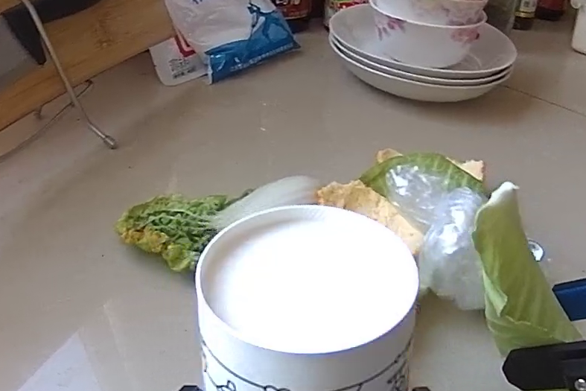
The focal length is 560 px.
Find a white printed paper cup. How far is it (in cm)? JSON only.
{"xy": [305, 362], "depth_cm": 11.1}
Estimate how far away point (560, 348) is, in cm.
17.8
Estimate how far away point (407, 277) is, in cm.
12.6
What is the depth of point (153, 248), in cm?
30.9
